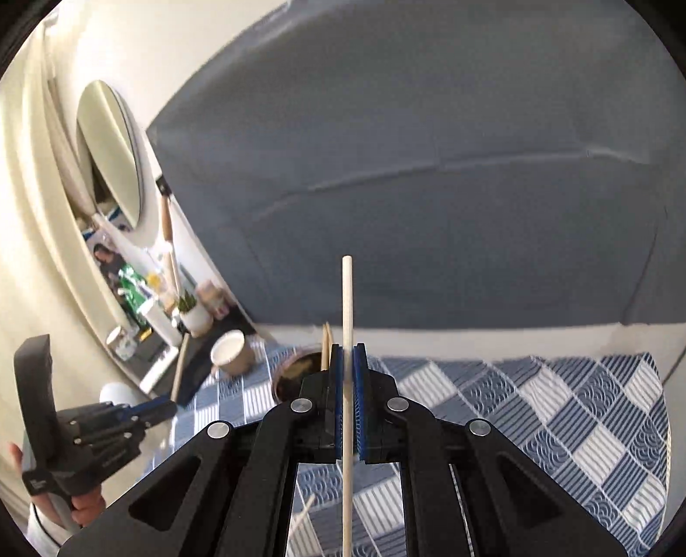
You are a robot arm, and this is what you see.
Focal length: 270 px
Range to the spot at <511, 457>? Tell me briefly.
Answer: 4.6 centimeters or so.
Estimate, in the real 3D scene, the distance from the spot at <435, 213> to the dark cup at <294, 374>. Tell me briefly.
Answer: Around 29.2 centimeters, point to point.
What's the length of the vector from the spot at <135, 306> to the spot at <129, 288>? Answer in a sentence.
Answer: They're about 8.1 centimeters apart.
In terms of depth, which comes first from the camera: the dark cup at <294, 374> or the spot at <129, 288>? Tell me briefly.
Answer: The dark cup at <294, 374>, by the look of it.
